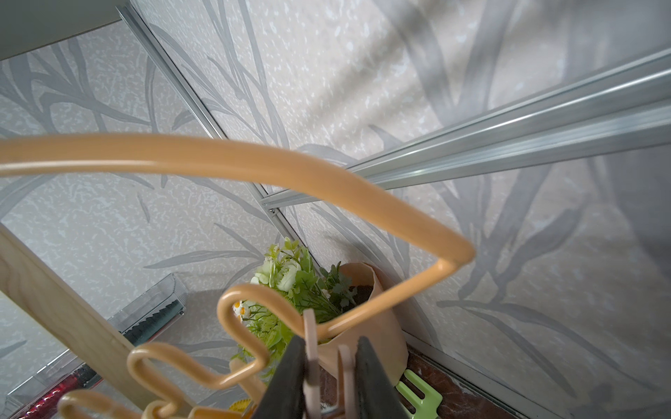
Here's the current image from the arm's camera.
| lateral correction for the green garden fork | Right. |
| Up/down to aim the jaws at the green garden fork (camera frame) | Down. |
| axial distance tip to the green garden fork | 16 cm. |
